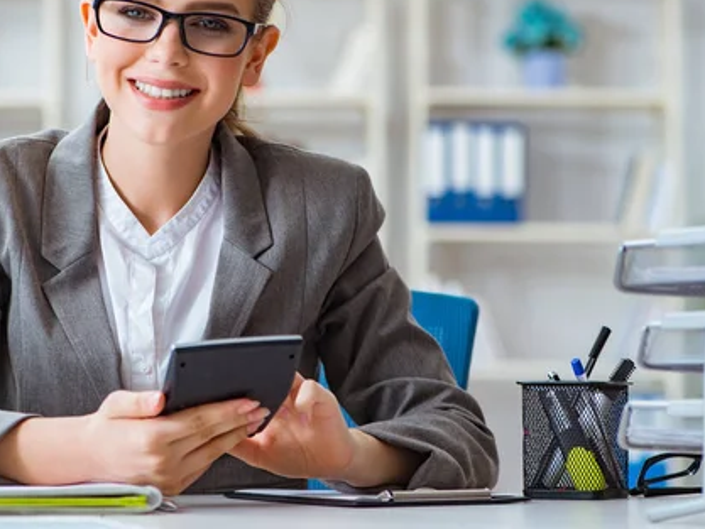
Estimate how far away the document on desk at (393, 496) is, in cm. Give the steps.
Opposite edges: (226, 496), (527, 500)
Actual span parallel to the image plane: about 28.9 cm
Apparent span = sqrt((527 - 226)^2 + (500 - 496)^2) = 301 px
Focal length: about 1390 px
Distance from the camera = focal length * actual span / apparent span = 1390 * 28.9 / 301 = 133.5 cm
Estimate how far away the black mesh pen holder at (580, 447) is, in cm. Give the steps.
Opposite edges: (573, 380), (573, 499)
Actual span parallel to the image plane: about 12.3 cm
Apparent span = 499 - 380 = 119 px
Distance from the camera = focal length * actual span / apparent span = 1390 * 12.3 / 119 = 143.7 cm
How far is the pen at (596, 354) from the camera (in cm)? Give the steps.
Opposite edges: (608, 326), (585, 374)
Actual span parallel to the image plane: about 5.7 cm
Apparent span = sqrt((608 - 585)^2 + (374 - 326)^2) = 53 px
Distance from the camera = focal length * actual span / apparent span = 1390 * 5.7 / 53 = 149.5 cm
